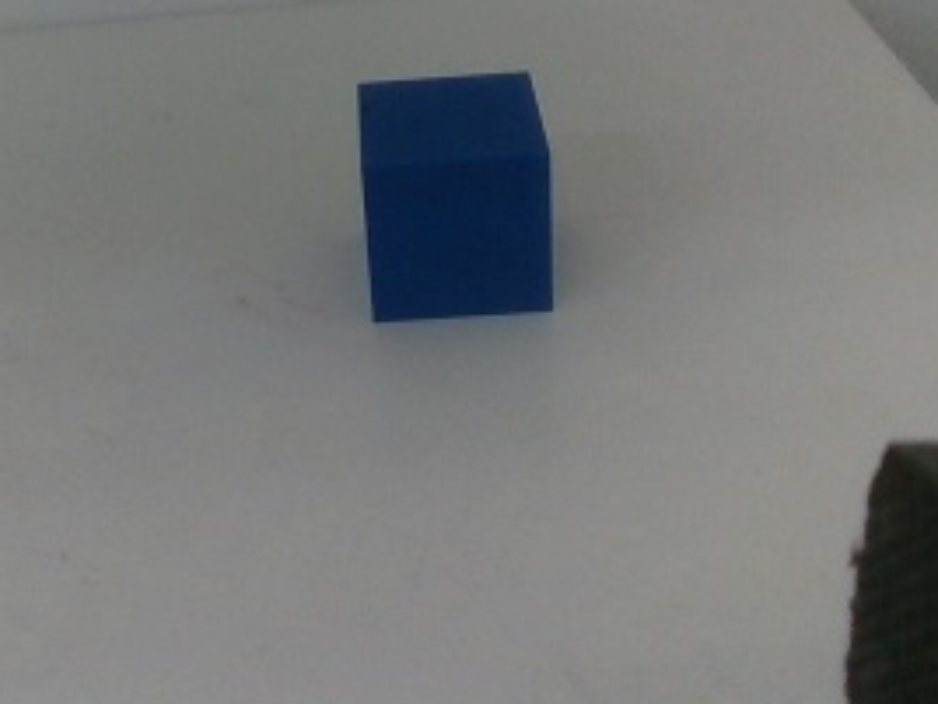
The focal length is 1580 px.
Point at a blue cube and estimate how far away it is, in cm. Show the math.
Location: (453, 127)
Edge pixels: (449, 77), (465, 315)
Size in the image = √((465 - 449)² + (315 - 77)²) = 239 px
Physical size ≈ 7.0 cm
Depth = focal length × physical size / size in the image = 1580 × 7.0 / 239 = 46.3 cm
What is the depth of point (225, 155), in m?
0.55
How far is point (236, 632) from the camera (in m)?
0.35
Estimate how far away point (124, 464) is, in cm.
40.3
